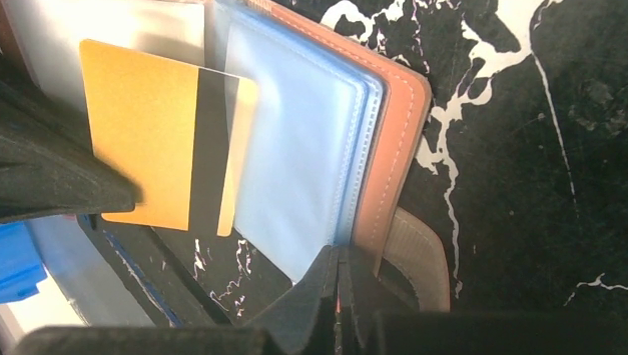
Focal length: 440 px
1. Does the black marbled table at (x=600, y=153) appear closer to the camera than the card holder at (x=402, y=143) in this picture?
Yep
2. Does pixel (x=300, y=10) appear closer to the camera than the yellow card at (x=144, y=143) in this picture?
Yep
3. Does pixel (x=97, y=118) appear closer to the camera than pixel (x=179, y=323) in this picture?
Yep
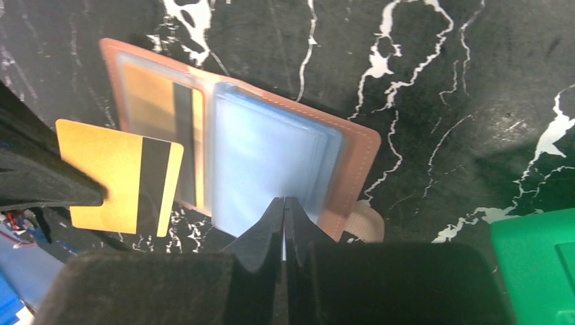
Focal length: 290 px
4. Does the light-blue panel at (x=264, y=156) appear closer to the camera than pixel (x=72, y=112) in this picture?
Yep
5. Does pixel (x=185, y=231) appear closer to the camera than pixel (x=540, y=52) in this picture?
Nope
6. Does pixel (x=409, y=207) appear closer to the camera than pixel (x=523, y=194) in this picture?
Nope
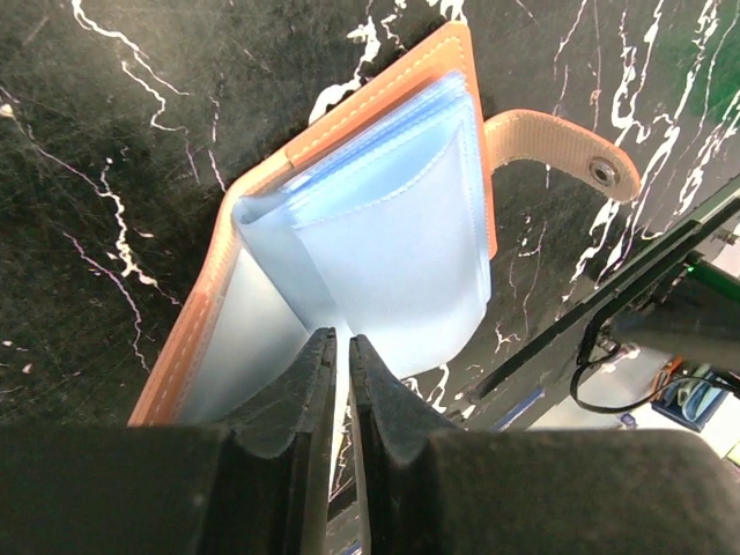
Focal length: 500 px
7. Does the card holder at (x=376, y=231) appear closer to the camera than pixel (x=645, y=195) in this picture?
Yep
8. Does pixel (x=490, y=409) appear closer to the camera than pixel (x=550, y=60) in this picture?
Nope
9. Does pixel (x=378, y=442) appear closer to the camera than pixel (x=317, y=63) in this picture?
Yep
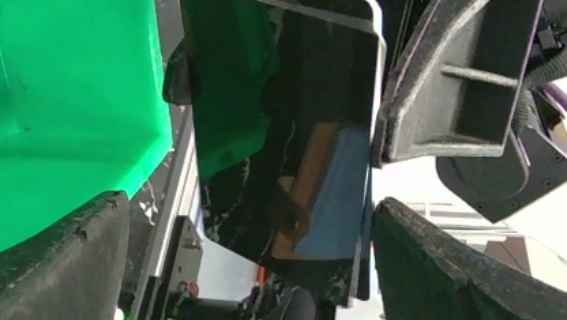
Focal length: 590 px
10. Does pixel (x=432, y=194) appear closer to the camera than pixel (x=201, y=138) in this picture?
Nope
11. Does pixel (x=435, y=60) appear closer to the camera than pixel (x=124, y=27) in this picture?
Yep
